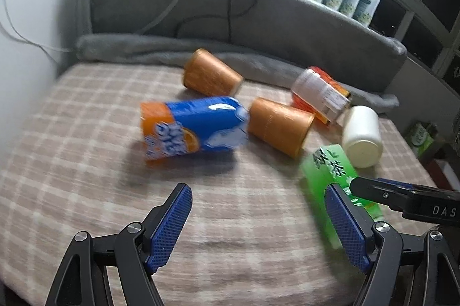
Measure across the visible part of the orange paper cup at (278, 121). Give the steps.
Real span ≈ 5.6 cm
Edges: (269, 144), (285, 105)
Apparent span = √((285 − 269)² + (144 − 105)²) = 42 px
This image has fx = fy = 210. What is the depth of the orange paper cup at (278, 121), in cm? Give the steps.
Distance = focal length × real span ÷ apparent span = 210 × 5.6 ÷ 42 = 28.0 cm
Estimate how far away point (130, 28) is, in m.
0.347
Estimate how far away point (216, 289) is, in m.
0.138
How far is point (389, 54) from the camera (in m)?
0.458
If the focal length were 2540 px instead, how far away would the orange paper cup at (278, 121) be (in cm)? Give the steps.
Distance = focal length × real span ÷ apparent span = 2540 × 5.6 ÷ 42 = 338.7 cm
